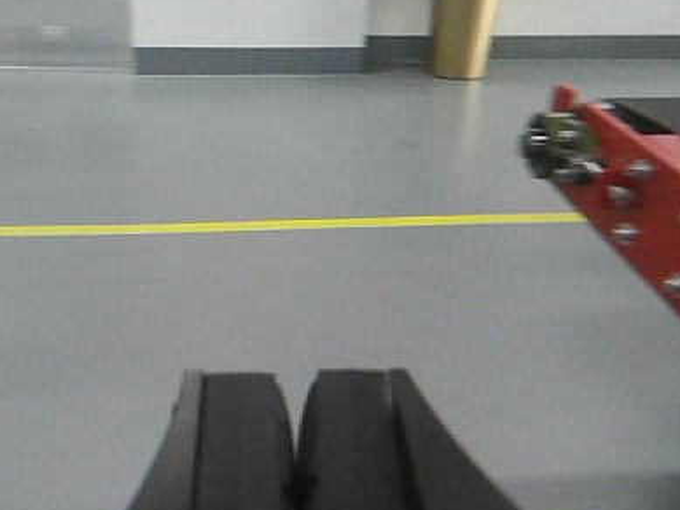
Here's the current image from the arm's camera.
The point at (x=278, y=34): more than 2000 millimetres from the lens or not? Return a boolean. true
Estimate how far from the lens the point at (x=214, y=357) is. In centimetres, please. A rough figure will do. 170 centimetres
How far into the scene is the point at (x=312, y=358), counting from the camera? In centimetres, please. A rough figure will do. 172 centimetres
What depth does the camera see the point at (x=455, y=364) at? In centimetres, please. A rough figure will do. 174 centimetres
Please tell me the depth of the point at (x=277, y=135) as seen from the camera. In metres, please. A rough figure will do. 2.84 metres
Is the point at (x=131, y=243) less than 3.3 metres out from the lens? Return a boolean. true
